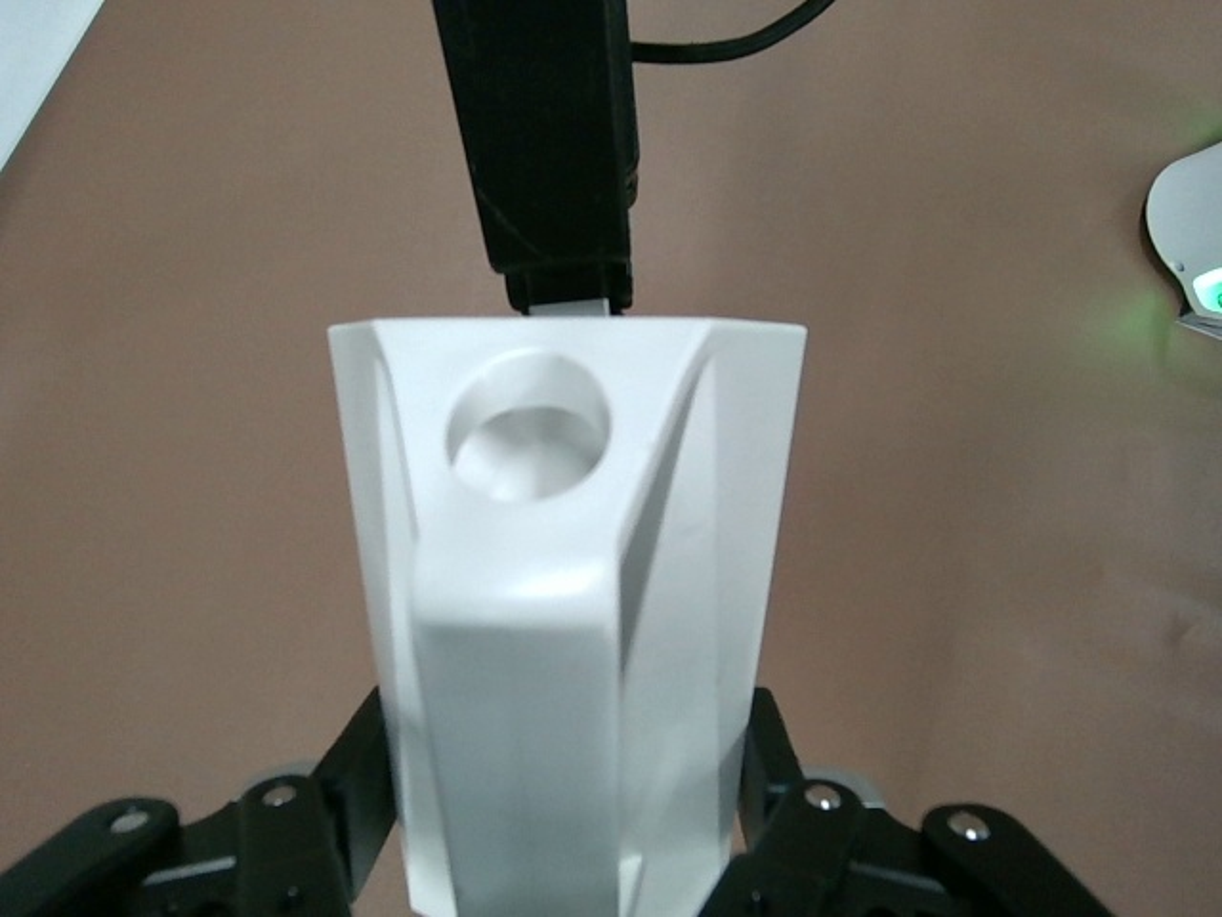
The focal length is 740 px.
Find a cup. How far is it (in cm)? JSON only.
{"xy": [575, 574], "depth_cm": 9.2}
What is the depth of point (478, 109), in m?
0.147
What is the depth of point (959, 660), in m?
0.588
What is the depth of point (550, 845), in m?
0.108
